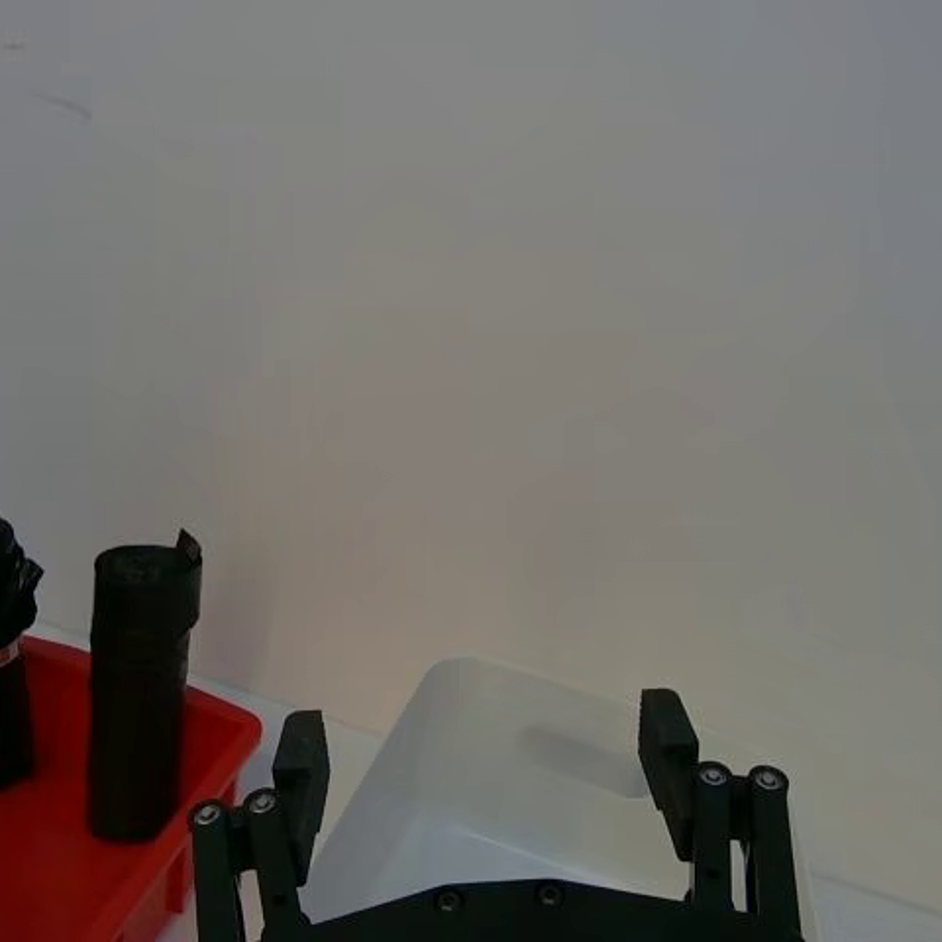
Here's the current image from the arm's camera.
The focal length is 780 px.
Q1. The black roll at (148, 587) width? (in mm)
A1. Roughly 43 mm.

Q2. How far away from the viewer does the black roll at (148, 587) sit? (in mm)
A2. Roughly 350 mm.

